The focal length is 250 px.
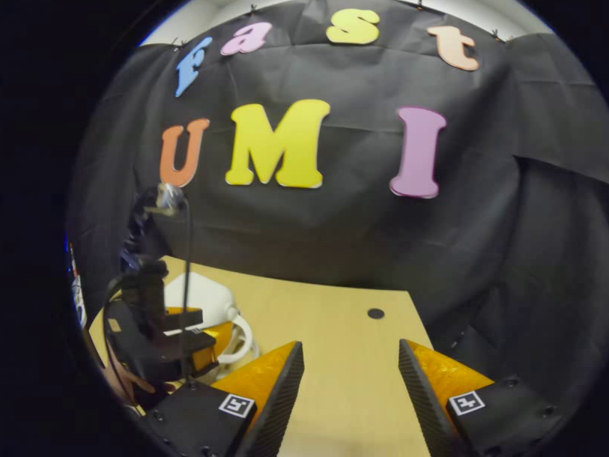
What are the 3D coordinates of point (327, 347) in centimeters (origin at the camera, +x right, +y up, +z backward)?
(5.0, -33.5, -54.6)

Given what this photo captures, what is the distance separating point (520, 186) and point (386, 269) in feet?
2.224

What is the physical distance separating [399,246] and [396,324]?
30.9 centimetres

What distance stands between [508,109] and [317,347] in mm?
1171

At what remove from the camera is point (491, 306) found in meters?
0.765

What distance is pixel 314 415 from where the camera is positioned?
0.336m

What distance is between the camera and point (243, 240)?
0.919 m

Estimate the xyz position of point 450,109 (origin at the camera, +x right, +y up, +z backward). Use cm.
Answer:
(46.7, 48.8, -64.6)

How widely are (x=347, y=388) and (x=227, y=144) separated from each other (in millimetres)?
938

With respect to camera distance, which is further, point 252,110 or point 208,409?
point 252,110

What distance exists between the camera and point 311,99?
752 millimetres

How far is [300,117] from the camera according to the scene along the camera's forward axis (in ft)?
2.525

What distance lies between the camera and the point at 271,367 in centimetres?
10.9

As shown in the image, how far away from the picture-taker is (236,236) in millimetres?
921

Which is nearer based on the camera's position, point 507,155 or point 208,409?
point 208,409

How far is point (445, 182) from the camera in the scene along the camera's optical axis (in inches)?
28.21

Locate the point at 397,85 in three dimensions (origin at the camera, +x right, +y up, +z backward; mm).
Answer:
(283, 573, -668)

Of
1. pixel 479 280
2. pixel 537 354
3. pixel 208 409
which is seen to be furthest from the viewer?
pixel 479 280

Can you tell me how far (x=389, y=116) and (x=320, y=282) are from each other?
2.329 feet

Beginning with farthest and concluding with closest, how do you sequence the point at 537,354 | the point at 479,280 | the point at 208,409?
the point at 479,280
the point at 537,354
the point at 208,409

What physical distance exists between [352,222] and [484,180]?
0.516 metres

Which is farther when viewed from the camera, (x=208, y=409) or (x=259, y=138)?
(x=259, y=138)

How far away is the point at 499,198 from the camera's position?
2.277ft
